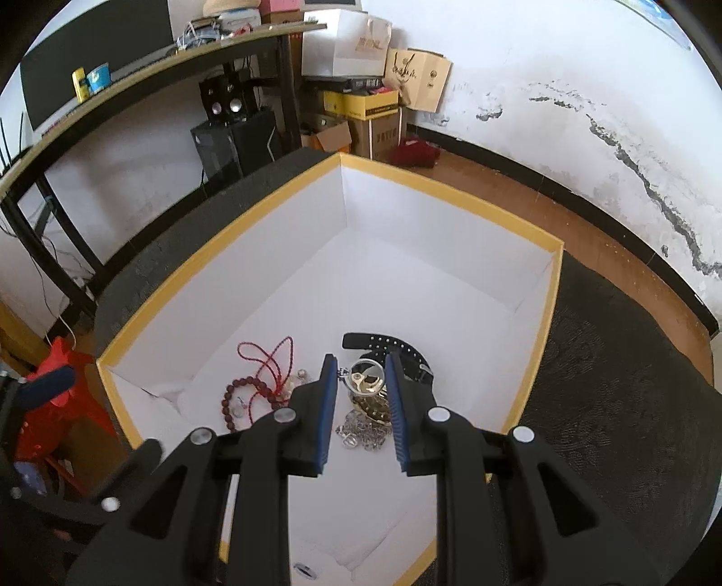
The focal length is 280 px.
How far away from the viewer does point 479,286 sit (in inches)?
10.97

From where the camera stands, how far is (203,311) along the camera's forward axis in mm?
215

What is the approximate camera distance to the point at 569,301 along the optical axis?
0.277m

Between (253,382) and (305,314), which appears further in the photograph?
(305,314)

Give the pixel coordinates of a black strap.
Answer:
[388, 345]

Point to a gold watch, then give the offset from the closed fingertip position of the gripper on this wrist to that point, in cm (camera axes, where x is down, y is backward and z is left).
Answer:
[370, 388], offset (3.1, -6.1, -0.5)

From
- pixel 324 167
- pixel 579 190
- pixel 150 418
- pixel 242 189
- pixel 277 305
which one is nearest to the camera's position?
pixel 150 418

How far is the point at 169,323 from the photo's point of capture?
186 mm

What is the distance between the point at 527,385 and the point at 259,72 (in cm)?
151.6

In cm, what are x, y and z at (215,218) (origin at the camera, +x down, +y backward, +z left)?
(-12.2, -38.4, 23.4)

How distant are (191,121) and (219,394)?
47.81 inches

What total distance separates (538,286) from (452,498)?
0.220 meters

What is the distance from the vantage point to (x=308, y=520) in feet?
0.531

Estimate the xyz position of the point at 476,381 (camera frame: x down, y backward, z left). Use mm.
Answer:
(79, -227, -104)

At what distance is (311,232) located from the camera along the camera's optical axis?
0.970ft

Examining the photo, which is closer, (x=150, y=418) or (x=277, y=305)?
(x=150, y=418)

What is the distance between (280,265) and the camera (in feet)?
0.918

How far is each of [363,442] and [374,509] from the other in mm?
59

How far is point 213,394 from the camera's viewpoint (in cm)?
22.3
